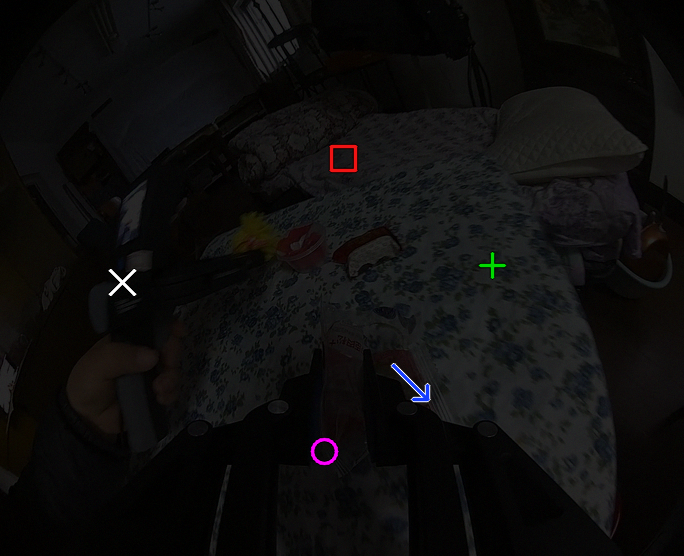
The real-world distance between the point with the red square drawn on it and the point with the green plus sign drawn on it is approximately 0.887 m.
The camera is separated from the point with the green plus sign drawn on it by 0.185 m.
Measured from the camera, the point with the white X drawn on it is 0.116 m away.
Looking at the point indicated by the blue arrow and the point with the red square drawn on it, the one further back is the point with the red square drawn on it.
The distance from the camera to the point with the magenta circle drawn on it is 0.150 m.
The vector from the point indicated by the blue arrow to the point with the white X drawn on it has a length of 0.197 m.
